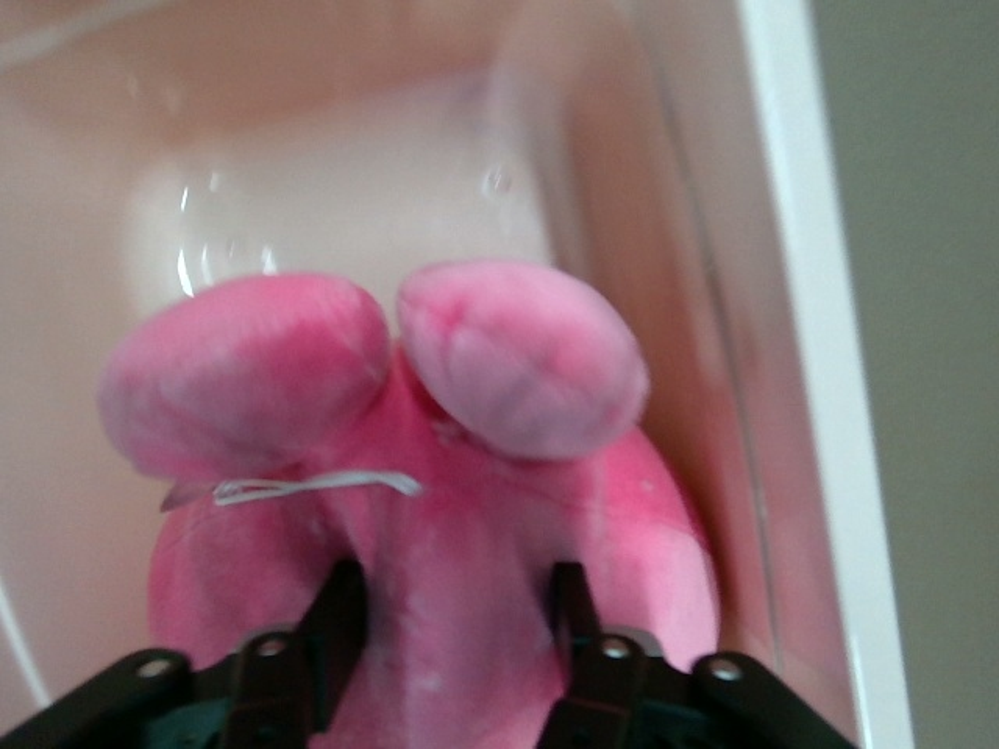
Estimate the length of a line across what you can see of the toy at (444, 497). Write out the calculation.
Real size ≈ 14.0 cm
Edge pixels: (151, 567), (653, 449)
Apparent size = √((653 - 151)² + (567 - 449)²) = 516 px
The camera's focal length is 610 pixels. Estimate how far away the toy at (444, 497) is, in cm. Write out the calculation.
Distance from the camera = focal length × real size / apparent size = 610 × 14.0 / 516 = 16.6 cm
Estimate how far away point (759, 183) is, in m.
0.125
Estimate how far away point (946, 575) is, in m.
0.271
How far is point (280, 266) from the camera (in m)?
0.252
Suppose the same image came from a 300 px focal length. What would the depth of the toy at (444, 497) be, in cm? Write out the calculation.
Distance from the camera = focal length × real size / apparent size = 300 × 14.0 / 516 = 8.1 cm
